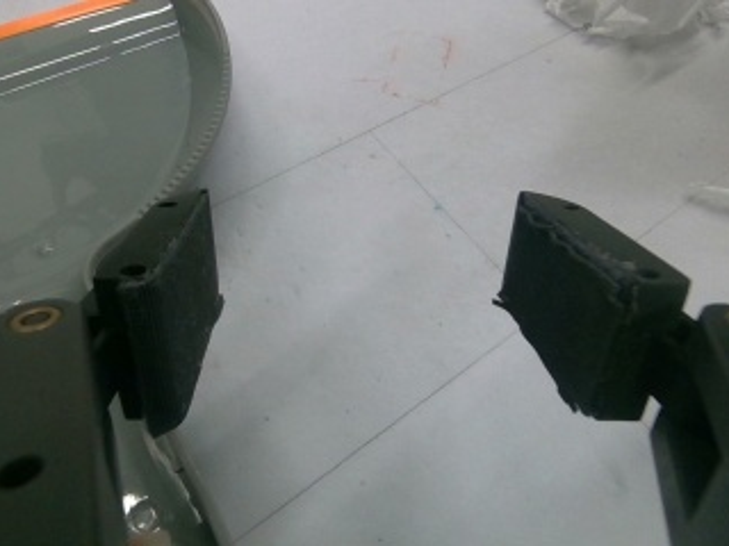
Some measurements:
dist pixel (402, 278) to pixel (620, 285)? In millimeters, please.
Roughly 88 mm in a straight line.

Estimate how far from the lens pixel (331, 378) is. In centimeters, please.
Its depth is about 14.5 cm.

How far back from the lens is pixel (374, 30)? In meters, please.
About 0.221 m from the camera.

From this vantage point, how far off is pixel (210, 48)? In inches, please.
It's about 7.1 in away.

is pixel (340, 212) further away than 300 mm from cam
Nope

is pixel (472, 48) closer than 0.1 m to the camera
Nope

